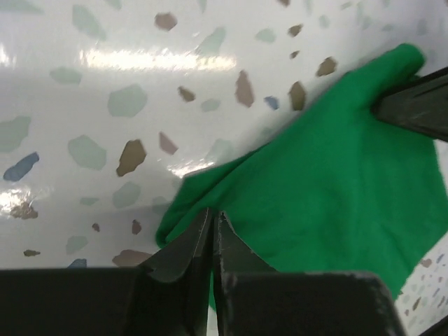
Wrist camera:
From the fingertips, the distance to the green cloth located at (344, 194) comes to 9.2 centimeters.
